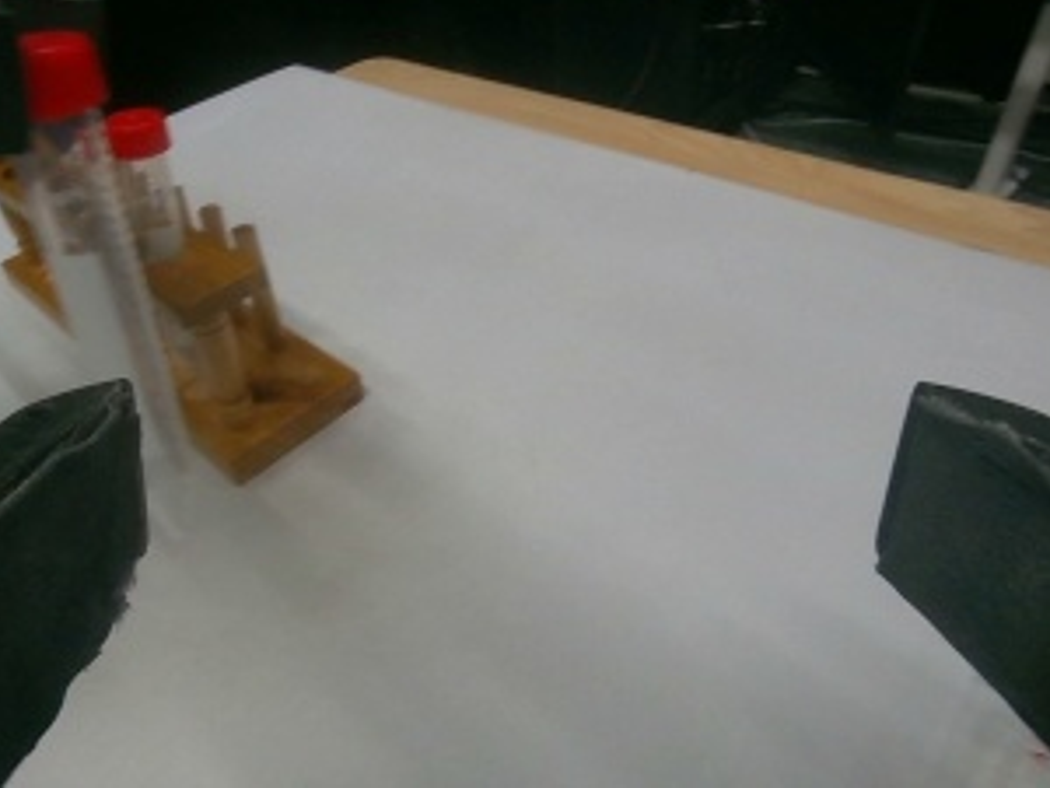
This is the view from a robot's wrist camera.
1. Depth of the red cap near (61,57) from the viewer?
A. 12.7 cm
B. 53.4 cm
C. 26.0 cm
A
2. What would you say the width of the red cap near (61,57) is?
1.3 cm
